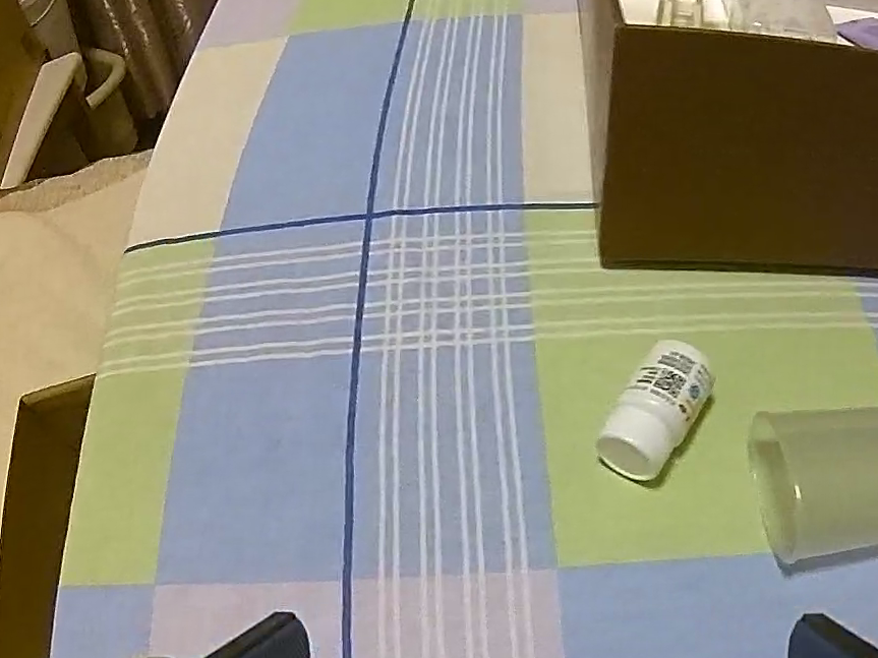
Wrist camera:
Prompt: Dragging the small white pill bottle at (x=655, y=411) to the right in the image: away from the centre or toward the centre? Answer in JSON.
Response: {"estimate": "away from the centre"}

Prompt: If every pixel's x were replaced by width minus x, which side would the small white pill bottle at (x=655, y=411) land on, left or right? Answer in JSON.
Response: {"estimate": "left"}

